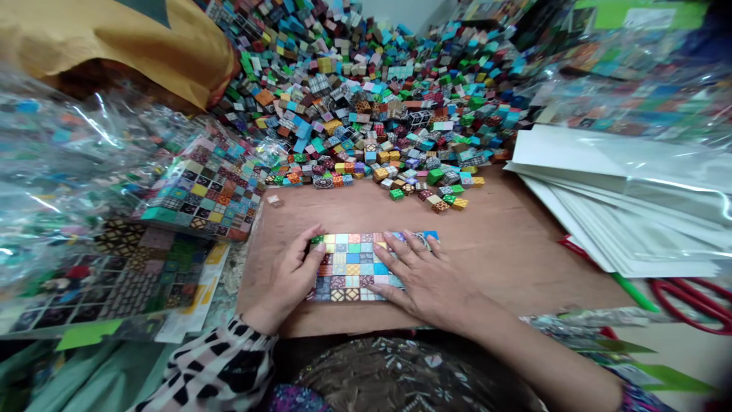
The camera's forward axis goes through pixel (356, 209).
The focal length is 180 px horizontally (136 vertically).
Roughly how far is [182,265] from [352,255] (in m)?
0.259

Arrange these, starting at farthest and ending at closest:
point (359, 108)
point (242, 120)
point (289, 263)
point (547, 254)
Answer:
point (242, 120)
point (359, 108)
point (547, 254)
point (289, 263)

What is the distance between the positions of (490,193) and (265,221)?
440 millimetres

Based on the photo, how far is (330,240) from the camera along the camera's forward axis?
296mm

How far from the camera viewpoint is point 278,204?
0.368 metres

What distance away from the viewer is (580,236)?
0.272m

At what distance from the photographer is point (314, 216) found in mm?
350

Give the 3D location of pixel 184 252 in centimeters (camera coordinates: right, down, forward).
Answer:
(-26.9, 9.0, 28.4)

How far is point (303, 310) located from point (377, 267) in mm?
131

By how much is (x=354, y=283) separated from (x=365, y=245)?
0.234ft

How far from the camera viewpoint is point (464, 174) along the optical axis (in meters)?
0.359

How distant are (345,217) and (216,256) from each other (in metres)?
0.245

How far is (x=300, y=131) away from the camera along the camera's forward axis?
1.256 ft

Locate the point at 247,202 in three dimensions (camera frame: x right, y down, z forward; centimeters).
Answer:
(-20.5, -1.5, 34.7)

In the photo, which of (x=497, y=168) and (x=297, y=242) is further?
(x=497, y=168)

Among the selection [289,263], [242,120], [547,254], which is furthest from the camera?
[242,120]

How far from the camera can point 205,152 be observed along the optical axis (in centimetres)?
28.2

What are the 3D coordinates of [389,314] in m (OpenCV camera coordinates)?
(0.046, 0.190, 0.246)

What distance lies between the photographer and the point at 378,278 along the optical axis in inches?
10.11

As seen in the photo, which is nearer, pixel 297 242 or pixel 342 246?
pixel 297 242

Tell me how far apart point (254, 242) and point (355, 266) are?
19.1 centimetres

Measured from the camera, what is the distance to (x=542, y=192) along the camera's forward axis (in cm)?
31.3

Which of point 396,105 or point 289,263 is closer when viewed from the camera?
point 289,263
